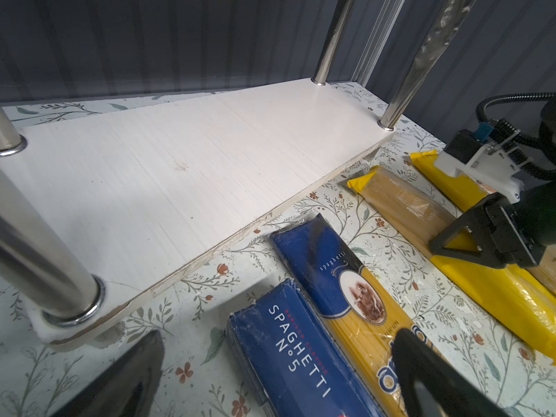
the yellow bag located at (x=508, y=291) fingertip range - 32.6 centimetres
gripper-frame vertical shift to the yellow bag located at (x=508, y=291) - down 11.6 centimetres
